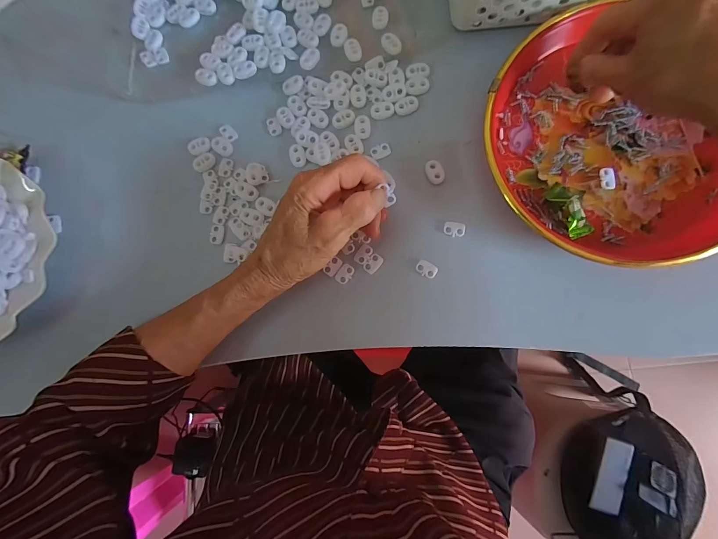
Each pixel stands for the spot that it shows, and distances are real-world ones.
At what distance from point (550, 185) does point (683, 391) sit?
3.023 ft

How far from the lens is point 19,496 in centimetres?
19.8

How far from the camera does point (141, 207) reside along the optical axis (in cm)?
32.5

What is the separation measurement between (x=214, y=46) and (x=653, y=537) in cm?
93.2

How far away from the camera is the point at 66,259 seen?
11.50 inches

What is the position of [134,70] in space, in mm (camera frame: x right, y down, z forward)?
(-218, -194, 316)

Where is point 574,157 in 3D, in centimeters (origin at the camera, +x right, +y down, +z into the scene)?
(18.4, -9.6, 27.9)

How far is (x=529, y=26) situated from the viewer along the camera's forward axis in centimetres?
29.6

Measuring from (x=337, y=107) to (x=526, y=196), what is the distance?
19.0 centimetres

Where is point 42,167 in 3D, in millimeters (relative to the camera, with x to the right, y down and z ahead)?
(-304, -98, 312)

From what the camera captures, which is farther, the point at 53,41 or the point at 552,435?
the point at 552,435

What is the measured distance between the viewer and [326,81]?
1.024ft

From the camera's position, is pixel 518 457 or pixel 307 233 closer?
pixel 307 233

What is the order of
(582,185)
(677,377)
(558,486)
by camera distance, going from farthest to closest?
1. (677,377)
2. (558,486)
3. (582,185)

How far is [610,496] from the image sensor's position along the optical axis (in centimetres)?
56.5

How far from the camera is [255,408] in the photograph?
1.331 feet

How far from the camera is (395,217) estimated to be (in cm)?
29.6

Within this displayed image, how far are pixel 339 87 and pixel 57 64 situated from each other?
0.949ft

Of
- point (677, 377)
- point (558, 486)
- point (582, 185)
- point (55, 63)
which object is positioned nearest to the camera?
point (582, 185)

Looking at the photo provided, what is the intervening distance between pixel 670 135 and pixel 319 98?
30.4 cm

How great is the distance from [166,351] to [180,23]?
0.318 metres

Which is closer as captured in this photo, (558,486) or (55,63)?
(55,63)

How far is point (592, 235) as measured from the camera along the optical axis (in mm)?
269
